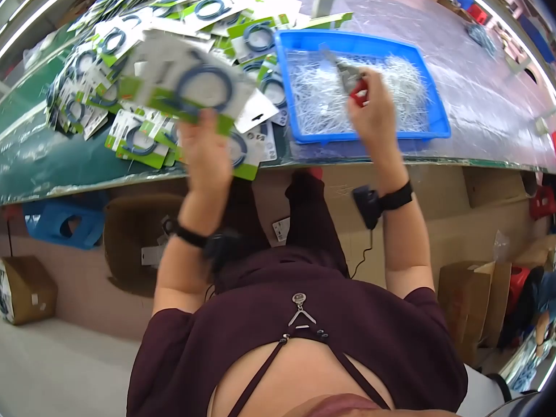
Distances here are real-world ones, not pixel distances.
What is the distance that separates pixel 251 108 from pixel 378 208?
0.311m

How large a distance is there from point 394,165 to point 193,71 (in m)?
0.297

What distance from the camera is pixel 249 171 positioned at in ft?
1.500

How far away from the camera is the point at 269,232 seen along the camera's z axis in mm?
1144

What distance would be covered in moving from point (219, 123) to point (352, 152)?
311 mm

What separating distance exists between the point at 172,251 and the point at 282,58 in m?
0.436

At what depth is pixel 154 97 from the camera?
219 mm

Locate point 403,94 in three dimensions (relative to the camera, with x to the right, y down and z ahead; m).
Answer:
(0.326, -0.283, 0.443)

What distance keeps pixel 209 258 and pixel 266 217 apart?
2.695ft

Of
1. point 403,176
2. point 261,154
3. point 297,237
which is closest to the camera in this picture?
point 403,176

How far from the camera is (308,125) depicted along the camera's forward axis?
459 mm

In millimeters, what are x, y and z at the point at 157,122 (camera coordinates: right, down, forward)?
(-259, -188, 407)

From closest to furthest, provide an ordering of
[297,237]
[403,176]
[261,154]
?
[403,176], [261,154], [297,237]

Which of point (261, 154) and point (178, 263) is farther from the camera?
point (261, 154)

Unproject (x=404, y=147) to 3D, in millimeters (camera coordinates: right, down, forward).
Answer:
(316, -145, 470)

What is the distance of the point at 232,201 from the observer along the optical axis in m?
0.603

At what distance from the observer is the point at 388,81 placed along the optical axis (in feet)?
1.394

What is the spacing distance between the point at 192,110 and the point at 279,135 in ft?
0.829

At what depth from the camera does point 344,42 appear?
443mm

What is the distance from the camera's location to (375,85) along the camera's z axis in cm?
25.5

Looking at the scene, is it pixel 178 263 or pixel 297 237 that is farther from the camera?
pixel 297 237

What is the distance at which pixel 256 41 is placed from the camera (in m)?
0.425
